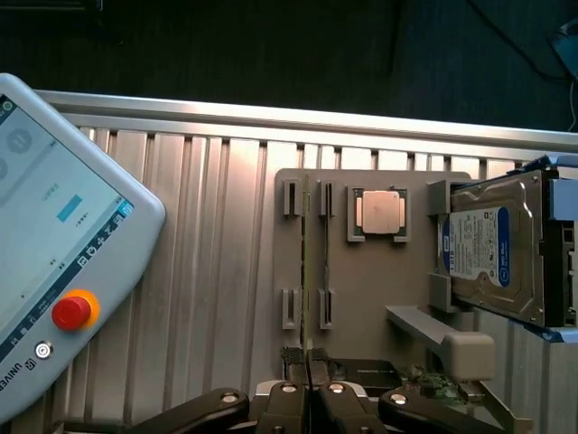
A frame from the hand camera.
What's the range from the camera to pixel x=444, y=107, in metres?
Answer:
Roughly 1.266 m.
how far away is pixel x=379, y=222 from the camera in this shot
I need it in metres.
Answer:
0.356 m, roughly.
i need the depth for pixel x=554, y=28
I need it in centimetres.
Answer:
132.5 cm from the camera.
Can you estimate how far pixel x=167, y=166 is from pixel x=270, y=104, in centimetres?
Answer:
Roughly 93.2 cm in a straight line.
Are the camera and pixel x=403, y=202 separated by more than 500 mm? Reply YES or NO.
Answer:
NO
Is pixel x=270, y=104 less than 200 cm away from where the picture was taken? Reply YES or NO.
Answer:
YES
